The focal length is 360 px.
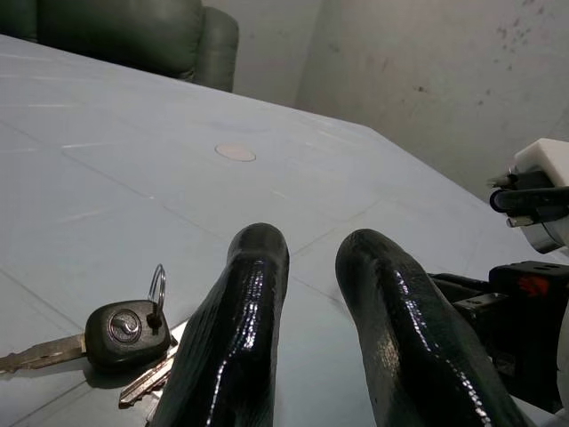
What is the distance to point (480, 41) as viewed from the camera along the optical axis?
812mm

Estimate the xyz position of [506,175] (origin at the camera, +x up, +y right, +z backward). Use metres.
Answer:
(0.016, 0.094, -0.152)

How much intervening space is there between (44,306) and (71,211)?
0.091 metres

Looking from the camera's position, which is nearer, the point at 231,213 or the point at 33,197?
the point at 33,197

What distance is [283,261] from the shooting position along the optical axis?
0.086 metres

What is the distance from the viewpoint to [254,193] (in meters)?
0.347

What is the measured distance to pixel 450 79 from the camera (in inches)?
33.76

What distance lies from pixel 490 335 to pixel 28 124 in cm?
41.1

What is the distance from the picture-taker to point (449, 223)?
426 millimetres

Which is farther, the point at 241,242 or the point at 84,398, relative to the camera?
the point at 84,398

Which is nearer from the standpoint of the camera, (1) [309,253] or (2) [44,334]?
(2) [44,334]

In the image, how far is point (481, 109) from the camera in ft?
2.631

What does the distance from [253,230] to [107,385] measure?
10.5 centimetres

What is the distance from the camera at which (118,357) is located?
14.6 centimetres

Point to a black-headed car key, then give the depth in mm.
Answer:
(125,327), 156 mm

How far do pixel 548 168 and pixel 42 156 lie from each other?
1.147ft

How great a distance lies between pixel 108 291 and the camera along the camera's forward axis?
0.188 m

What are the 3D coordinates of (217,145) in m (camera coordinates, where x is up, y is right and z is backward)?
(0.083, -0.089, -0.440)
